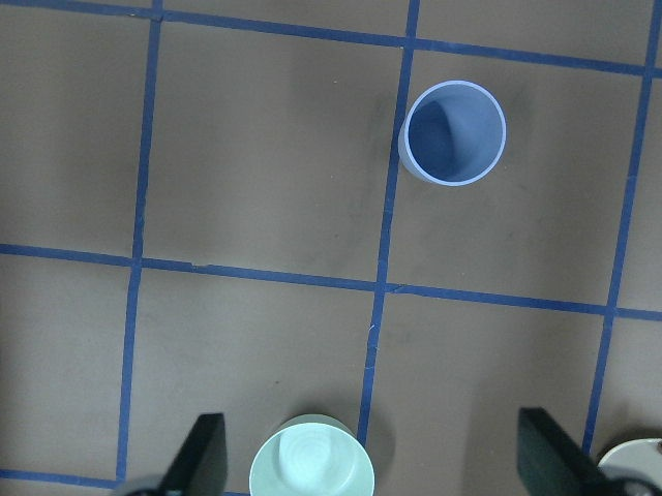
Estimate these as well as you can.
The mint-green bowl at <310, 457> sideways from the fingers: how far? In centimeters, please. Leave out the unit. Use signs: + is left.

+3.6

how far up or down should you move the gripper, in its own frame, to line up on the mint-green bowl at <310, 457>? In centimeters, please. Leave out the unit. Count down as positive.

+19.8

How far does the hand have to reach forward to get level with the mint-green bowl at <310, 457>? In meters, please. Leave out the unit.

0.323

